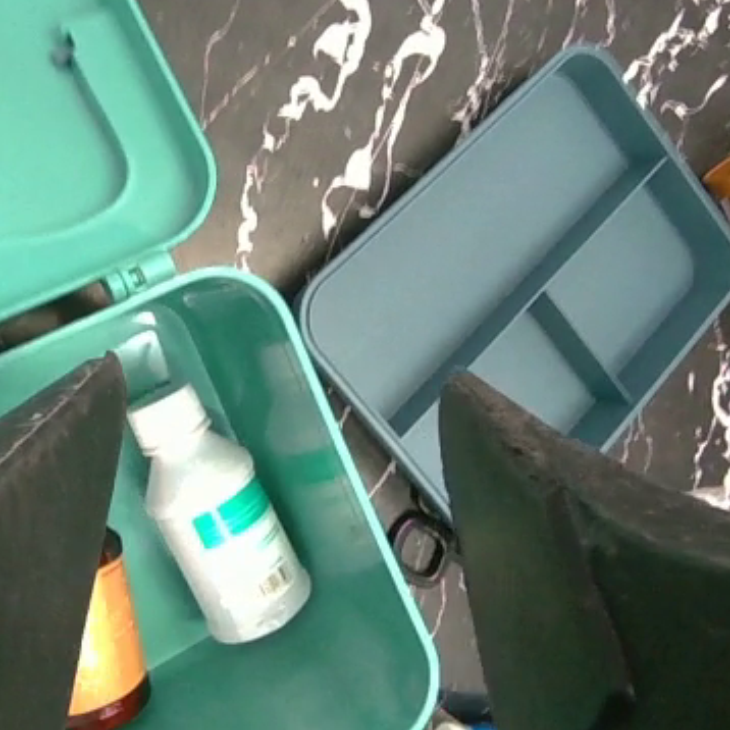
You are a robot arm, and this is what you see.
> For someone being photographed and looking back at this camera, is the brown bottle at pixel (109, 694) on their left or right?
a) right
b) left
a
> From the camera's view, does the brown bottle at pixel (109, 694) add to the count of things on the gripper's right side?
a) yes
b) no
b
